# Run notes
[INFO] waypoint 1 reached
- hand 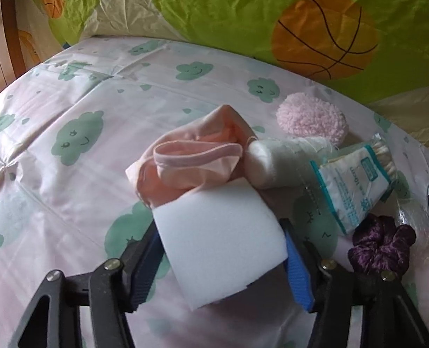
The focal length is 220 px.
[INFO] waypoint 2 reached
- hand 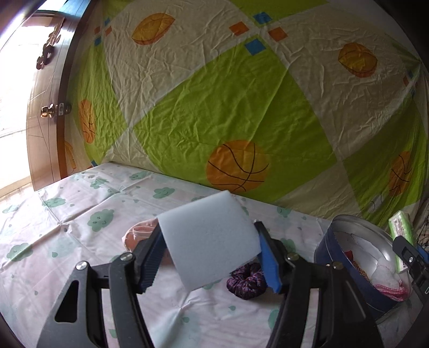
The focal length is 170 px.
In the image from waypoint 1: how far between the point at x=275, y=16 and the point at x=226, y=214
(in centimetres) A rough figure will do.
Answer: It's about 26 cm.
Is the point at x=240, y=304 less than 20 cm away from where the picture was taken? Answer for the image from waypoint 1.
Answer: Yep.
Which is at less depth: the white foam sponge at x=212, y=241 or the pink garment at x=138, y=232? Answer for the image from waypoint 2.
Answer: That would be the white foam sponge.
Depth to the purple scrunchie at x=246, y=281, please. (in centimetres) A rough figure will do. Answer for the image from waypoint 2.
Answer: I'd estimate 17 cm.
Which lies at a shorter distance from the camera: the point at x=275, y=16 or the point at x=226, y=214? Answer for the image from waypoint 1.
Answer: Pretty sure it's the point at x=226, y=214.
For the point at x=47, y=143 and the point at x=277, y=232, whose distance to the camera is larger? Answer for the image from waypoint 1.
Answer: The point at x=47, y=143 sits farther back.
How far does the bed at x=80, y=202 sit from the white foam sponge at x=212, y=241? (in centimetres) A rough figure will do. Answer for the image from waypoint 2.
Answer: Around 33 cm.
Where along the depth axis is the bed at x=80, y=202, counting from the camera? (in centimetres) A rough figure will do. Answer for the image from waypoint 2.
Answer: The bed at x=80, y=202 sits about 27 cm away.
